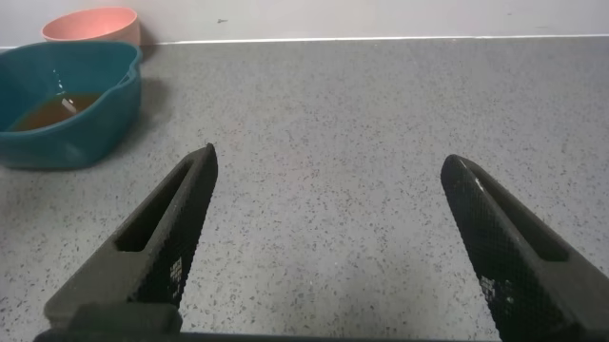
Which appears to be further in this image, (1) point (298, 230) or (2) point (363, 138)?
(2) point (363, 138)

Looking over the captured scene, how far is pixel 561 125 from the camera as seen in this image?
1.330 ft

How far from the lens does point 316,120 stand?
1.411 feet

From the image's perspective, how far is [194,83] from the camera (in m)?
0.515

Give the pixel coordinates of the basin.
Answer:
(67, 119)

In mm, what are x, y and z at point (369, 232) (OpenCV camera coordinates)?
(65, 56, 297)

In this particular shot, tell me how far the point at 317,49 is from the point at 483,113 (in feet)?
1.043

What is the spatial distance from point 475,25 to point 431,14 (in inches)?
3.68

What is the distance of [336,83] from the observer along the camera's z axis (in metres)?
0.499

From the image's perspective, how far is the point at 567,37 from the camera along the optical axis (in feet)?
1.986

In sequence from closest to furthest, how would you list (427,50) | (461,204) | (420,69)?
(461,204) < (420,69) < (427,50)

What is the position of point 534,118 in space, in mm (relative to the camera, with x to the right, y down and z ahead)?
(318, -77, 419)

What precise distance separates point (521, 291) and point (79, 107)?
0.552 metres

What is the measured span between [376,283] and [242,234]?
0.432ft

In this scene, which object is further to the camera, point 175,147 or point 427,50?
point 427,50

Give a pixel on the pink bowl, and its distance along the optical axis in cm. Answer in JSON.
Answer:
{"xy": [90, 24], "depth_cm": 56.1}

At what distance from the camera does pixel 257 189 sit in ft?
1.119

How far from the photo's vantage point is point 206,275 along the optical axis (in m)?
0.270

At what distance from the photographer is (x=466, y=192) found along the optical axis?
0.348ft
